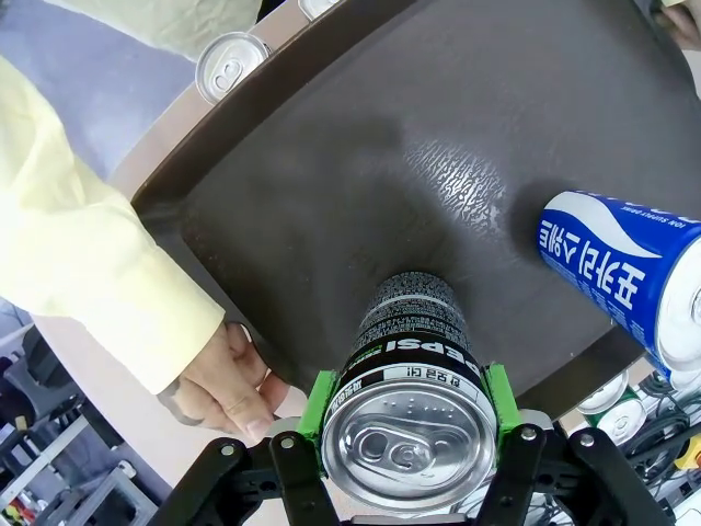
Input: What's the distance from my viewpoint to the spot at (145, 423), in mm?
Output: 502
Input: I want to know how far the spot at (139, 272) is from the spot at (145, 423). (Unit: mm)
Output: 427
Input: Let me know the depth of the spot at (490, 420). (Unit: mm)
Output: 102
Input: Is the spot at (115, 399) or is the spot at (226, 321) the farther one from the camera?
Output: spot at (115, 399)
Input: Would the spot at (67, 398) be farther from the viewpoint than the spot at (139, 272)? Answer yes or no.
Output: Yes.
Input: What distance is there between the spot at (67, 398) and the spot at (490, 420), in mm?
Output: 1934
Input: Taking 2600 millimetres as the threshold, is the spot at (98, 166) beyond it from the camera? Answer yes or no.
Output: No.
